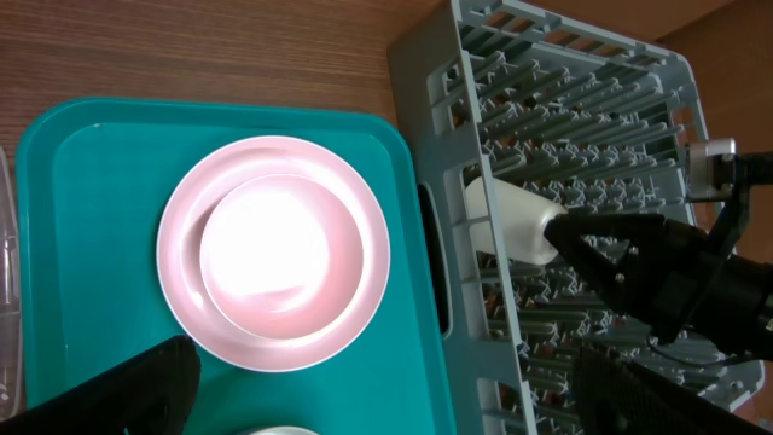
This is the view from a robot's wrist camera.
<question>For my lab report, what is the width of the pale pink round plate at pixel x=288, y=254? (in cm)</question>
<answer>The pale pink round plate at pixel x=288, y=254: about 18.3 cm.</answer>
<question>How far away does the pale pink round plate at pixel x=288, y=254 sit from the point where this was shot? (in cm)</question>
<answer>Depth: 32.4 cm.</answer>
